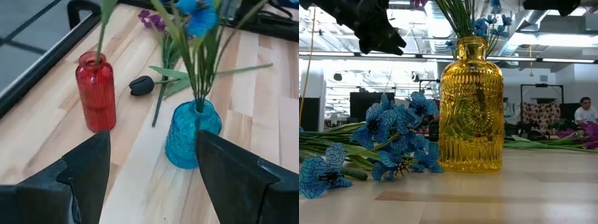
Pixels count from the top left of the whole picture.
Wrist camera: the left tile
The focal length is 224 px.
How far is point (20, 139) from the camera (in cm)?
35.9
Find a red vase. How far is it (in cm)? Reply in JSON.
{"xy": [96, 91], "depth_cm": 30.0}
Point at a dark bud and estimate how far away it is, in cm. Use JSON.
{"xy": [141, 84], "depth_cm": 40.8}
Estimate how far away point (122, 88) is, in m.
0.44
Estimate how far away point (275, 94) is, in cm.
43.8
